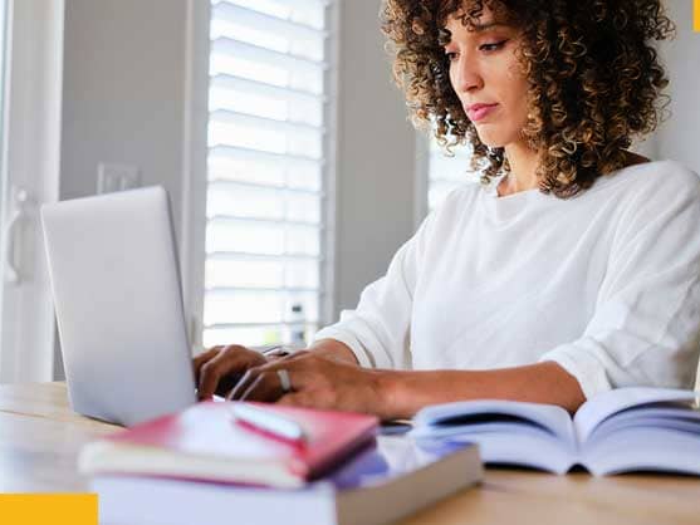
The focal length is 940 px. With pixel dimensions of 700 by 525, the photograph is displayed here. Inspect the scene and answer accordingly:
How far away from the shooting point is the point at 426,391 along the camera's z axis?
912mm

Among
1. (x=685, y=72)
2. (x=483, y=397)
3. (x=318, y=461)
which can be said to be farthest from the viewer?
(x=685, y=72)

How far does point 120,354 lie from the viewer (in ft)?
2.78

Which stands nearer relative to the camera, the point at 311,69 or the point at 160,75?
the point at 160,75

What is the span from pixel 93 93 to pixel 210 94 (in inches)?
17.0

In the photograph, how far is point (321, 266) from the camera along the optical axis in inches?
131

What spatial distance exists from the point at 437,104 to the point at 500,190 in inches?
8.6

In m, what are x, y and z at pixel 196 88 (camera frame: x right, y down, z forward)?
(-0.46, -0.52, 2.84)

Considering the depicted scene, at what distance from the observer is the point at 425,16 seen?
60.2 inches

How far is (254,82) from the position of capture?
297 centimetres

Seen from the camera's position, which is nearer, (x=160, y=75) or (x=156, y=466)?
(x=156, y=466)

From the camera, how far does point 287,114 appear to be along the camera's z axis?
318 centimetres

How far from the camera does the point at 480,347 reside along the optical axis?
1331mm

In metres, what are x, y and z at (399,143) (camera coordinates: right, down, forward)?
(0.19, -0.47, 3.66)

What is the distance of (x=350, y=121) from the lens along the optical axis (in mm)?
3416

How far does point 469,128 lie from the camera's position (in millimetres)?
1641

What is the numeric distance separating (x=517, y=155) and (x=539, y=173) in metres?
0.08

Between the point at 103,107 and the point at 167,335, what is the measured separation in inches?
76.8

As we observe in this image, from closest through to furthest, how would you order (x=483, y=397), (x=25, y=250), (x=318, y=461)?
1. (x=318, y=461)
2. (x=483, y=397)
3. (x=25, y=250)

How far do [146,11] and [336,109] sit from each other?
840mm

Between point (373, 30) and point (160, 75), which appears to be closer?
point (160, 75)

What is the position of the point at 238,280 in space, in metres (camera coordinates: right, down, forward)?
(-0.35, 0.06, 2.96)

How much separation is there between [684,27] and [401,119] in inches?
94.9
